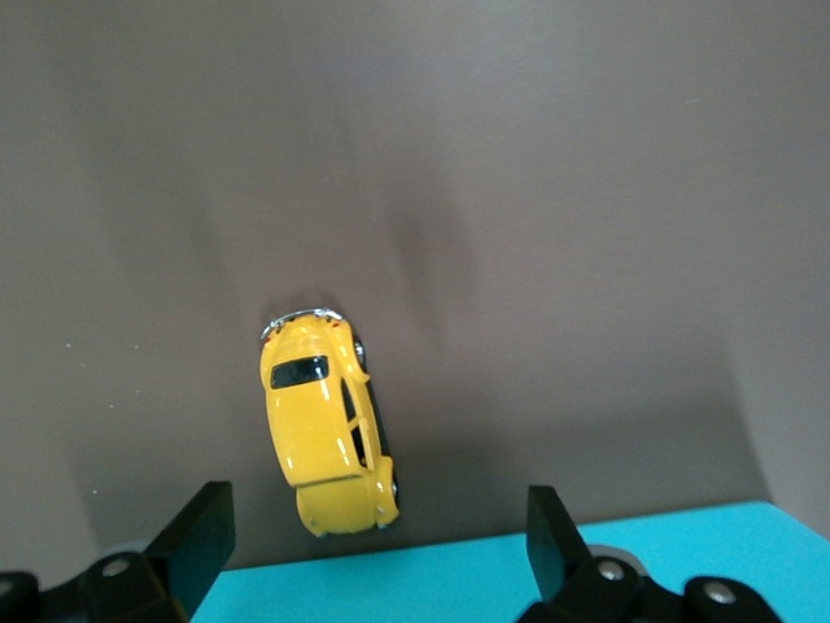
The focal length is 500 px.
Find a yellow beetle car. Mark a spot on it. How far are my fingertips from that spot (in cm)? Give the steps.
Where the fingertips would meet: at (385, 496), depth: about 16.4 cm
Yellow beetle car: at (324, 421), depth: about 20.9 cm
Ahead = object depth - fingertip depth = 20.9 - 16.4 = 4.5 cm
Right of the fingertips: about -2.8 cm
Down from the fingertips: about -1.5 cm
Straight-line distance = sqrt(ahead^2 + right^2 + down^2) = sqrt(4.5^2 + (-2.8)^2 + (-1.5)^2) = 5.5 cm
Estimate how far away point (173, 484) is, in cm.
25.4
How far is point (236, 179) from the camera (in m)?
0.229
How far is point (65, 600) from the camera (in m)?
0.101
